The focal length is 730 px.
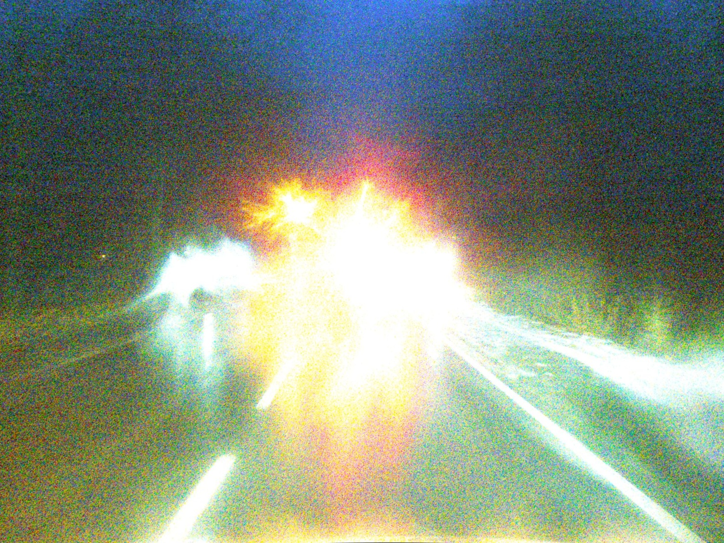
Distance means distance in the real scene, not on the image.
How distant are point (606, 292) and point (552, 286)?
469cm

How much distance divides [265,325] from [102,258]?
33.8 feet

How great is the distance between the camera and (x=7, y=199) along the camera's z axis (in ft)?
53.8

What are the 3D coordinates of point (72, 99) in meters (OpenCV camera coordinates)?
(-9.77, -5.53, 25.00)

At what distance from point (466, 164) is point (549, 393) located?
107 ft

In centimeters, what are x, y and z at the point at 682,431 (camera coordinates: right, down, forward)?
(313, 149, 705)

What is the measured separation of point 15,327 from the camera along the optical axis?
1417 cm

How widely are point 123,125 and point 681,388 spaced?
815 inches

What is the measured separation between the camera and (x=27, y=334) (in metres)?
13.6

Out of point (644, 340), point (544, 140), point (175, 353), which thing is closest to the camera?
point (644, 340)

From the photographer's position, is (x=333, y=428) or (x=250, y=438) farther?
(x=333, y=428)

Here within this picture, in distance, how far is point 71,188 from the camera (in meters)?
18.2

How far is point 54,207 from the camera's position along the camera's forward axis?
18714 millimetres

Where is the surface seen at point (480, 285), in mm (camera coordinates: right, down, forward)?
(5103, 577, 31404)

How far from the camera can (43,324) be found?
1520cm

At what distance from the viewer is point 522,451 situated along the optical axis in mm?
6191

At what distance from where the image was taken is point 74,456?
5977 millimetres

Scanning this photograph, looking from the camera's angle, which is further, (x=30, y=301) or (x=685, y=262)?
(x=30, y=301)

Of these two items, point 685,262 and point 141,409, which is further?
point 685,262

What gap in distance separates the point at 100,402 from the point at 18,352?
453 cm

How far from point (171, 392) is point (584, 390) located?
5.12 meters

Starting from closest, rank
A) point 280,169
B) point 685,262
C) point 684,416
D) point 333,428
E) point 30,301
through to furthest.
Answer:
point 333,428
point 684,416
point 685,262
point 30,301
point 280,169

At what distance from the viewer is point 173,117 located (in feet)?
93.2
